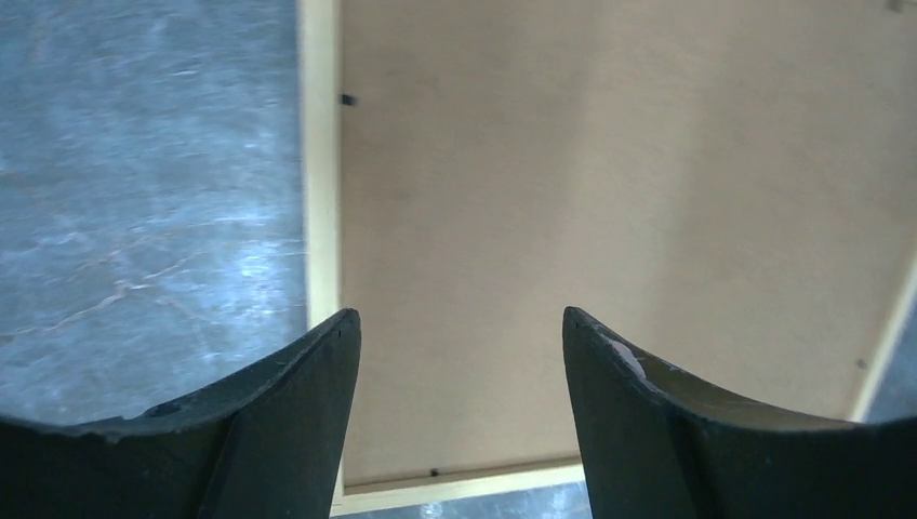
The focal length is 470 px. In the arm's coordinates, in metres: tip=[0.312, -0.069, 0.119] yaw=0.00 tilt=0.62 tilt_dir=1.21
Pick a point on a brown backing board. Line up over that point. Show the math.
Brown backing board: pixel (635, 159)
Where the gripper would land: (411, 235)
Error right in the picture ≈ 0.131 m
Error up in the picture ≈ 0.036 m
Picture right, in the arm's axes = (cos(yaw), sin(yaw)) = (cos(0.00), sin(0.00)) = (1.000, 0.000)
Picture up, in the arm's axes = (-sin(yaw), cos(yaw)) = (0.000, 1.000)
Move = error right × picture right + error up × picture up = 0.131 × (1.000, 0.000) + 0.036 × (0.000, 1.000) = (0.131, 0.036) m
Goal = tip + move = (0.312, -0.069) + (0.131, 0.036) = (0.443, -0.033) m
Distance to move = √(0.131² + 0.036²) = 0.136 m
Lined up to begin with (within 0.02 m)? 0.136 ≥ 0.02, so no
